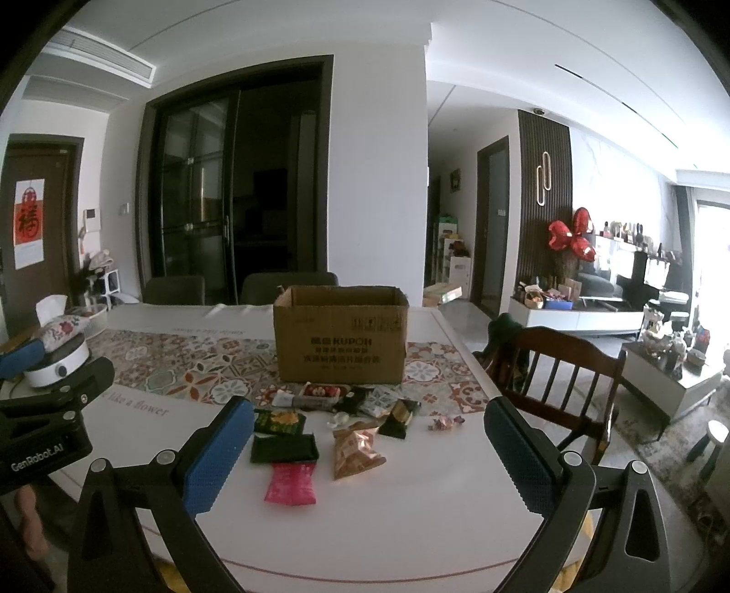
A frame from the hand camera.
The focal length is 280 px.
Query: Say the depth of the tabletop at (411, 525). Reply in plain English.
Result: In camera coordinates, the tabletop at (411, 525) has a depth of 23.3 centimeters.
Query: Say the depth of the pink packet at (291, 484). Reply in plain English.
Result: In camera coordinates, the pink packet at (291, 484) has a depth of 26.4 centimeters.
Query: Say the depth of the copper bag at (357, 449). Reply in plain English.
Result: In camera coordinates, the copper bag at (357, 449) has a depth of 30.6 centimeters.
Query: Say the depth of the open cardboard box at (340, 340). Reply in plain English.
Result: In camera coordinates, the open cardboard box at (340, 340) has a depth of 47.3 centimeters.
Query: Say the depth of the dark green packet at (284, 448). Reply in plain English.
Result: In camera coordinates, the dark green packet at (284, 448) has a depth of 33.1 centimeters.
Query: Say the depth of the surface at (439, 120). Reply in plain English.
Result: In camera coordinates, the surface at (439, 120) has a depth of 265.6 centimeters.
